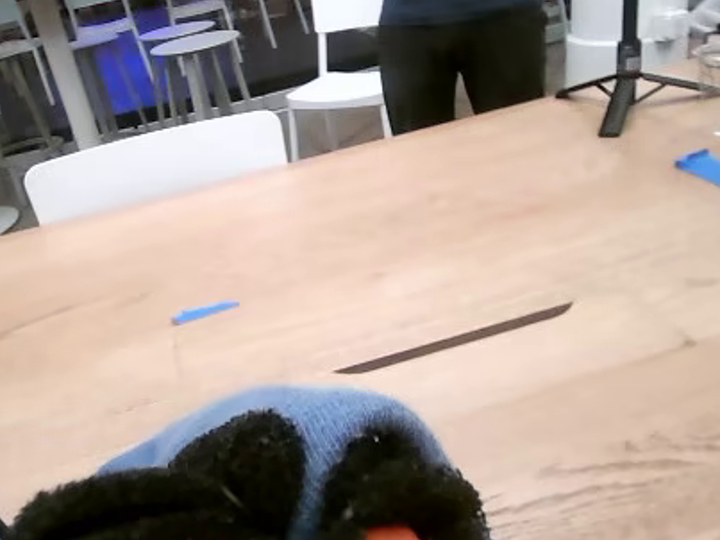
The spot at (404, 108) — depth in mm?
1446 mm.

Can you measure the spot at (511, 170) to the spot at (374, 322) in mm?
383 mm.

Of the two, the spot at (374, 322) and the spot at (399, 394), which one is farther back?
The spot at (374, 322).

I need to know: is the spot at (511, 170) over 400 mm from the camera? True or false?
True.

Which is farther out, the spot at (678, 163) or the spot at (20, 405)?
The spot at (678, 163).

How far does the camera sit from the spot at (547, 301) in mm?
599 mm.

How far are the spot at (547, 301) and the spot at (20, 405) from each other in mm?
494 mm.

